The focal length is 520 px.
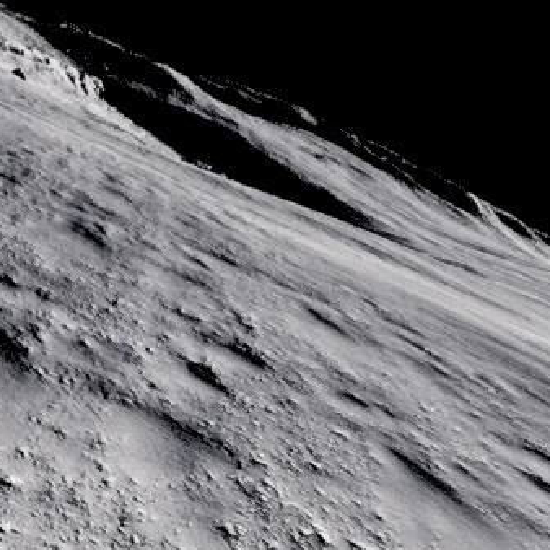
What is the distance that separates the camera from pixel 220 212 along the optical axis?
16215mm

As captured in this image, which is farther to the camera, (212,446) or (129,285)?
(129,285)

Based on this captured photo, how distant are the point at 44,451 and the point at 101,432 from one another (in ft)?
1.66

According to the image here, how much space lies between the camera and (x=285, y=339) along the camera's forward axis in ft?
23.4

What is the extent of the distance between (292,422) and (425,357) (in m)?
5.08

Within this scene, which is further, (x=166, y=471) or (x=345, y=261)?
(x=345, y=261)

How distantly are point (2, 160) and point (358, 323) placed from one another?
7531 millimetres

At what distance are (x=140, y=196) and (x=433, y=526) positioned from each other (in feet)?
33.7

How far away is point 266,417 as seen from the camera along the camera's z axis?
4.77 metres

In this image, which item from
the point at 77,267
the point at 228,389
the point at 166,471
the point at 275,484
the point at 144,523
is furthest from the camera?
the point at 77,267

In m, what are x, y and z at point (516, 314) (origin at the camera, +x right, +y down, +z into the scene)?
(20.49, 3.81, 48.71)

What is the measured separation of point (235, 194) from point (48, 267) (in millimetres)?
45391

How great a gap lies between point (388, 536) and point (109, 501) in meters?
2.14

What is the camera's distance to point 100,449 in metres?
3.25

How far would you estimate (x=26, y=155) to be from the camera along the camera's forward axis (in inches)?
443

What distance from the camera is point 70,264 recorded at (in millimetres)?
6340

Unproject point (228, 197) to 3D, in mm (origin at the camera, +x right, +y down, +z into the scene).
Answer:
(-4130, -6287, 44568)

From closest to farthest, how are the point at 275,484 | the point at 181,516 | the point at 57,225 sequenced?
the point at 181,516 → the point at 275,484 → the point at 57,225

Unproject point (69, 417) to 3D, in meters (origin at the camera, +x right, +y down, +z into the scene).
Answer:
(-1.46, 1.01, 3.43)

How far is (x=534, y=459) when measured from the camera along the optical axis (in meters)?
6.84

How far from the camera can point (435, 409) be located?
707 cm

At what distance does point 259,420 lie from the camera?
4657 millimetres

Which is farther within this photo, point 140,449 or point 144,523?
point 140,449
